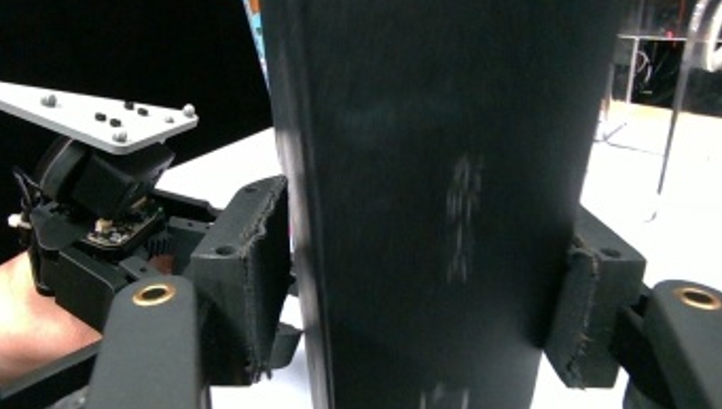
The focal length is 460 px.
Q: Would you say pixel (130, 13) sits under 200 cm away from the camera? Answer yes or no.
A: yes
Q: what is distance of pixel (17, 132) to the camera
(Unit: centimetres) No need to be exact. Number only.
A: 97
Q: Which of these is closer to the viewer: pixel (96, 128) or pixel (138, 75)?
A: pixel (96, 128)
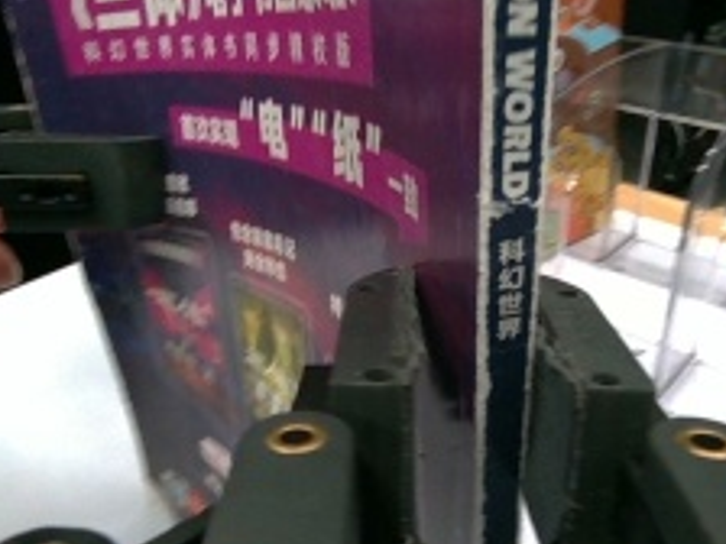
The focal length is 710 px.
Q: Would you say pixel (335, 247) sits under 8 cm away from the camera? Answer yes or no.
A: no
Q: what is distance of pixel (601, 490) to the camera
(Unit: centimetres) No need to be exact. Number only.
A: 8
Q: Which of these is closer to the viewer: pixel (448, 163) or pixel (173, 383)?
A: pixel (448, 163)
